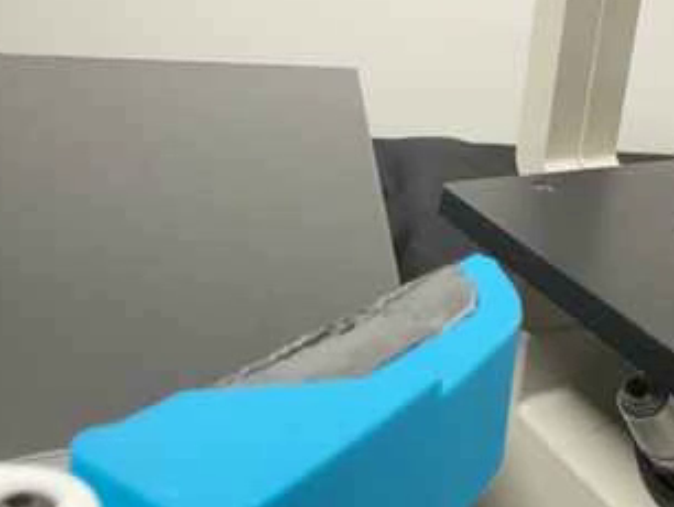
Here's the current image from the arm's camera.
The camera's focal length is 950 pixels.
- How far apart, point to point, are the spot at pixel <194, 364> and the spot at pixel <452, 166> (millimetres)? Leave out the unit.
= 706
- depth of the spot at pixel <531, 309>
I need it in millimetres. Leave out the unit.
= 383
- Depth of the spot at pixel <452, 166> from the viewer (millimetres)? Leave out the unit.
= 962
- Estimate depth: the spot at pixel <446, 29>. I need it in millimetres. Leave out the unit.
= 1008
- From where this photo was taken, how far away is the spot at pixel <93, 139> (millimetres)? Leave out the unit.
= 466
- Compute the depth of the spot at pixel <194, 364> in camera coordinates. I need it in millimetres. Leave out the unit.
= 284
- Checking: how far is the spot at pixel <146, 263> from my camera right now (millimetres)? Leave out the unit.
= 343
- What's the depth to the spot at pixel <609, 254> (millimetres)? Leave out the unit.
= 308
